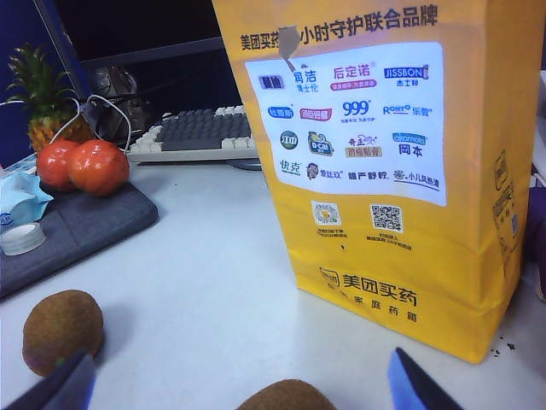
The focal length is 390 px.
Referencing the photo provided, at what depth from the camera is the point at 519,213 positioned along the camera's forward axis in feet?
0.807

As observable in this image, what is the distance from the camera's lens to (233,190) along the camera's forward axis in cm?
53.7

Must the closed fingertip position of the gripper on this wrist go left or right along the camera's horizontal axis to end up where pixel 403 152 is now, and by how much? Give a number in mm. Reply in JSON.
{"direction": "right", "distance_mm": 75}

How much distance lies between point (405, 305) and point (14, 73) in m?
0.686

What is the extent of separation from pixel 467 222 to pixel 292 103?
118mm

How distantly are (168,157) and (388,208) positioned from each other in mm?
491

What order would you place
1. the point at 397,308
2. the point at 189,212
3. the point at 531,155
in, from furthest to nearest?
1. the point at 189,212
2. the point at 397,308
3. the point at 531,155

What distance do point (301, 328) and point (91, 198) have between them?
391 millimetres

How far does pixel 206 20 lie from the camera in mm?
539

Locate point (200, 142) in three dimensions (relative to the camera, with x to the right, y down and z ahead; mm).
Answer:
(-124, -98, 620)

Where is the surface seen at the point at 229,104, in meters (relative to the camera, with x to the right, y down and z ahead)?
(-0.093, -0.193, 0.755)

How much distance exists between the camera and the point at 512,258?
252mm

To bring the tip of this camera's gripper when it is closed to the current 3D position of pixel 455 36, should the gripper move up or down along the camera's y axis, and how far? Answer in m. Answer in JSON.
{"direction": "up", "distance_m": 0.106}

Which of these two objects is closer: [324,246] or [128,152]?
[324,246]

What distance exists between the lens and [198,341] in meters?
0.316

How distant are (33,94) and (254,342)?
57.8 centimetres

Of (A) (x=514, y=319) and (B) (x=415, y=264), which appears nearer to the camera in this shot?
(B) (x=415, y=264)

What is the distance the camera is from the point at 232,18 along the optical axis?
22.8cm

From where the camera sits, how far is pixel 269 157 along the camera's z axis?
275mm

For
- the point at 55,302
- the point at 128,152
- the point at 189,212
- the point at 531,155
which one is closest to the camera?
the point at 531,155

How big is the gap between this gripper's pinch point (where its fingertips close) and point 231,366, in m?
0.211

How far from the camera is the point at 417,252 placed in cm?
23.5

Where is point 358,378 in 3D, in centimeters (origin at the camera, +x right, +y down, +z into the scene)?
(5.3, 11.6, 25.8)

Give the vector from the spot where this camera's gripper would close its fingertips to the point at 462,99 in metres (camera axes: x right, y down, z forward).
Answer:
(0.090, -0.083, 0.076)

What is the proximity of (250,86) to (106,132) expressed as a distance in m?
0.595

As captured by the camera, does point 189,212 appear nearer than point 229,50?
No

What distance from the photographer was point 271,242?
41.3 centimetres
